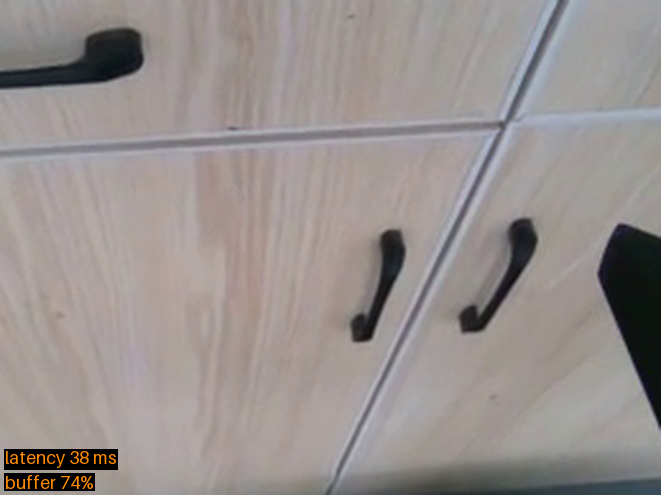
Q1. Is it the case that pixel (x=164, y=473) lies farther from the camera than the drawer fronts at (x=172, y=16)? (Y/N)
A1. Y.

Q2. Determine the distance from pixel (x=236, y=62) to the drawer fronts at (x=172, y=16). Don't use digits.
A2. Four centimetres.

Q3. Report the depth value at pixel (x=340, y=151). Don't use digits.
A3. Forty centimetres.

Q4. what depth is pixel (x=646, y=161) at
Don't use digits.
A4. Forty-four centimetres.

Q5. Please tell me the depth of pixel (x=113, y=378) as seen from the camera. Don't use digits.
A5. Sixty centimetres.

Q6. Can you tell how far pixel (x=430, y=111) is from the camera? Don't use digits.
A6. Thirty-eight centimetres.

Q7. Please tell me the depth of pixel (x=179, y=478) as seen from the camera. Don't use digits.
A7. Eighty-five centimetres.

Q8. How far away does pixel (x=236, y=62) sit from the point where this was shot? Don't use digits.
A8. Thirty-four centimetres.

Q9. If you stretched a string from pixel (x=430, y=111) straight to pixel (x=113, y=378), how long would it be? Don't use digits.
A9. Thirty-three centimetres.

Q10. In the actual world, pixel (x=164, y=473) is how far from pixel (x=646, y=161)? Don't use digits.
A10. Fifty-six centimetres.

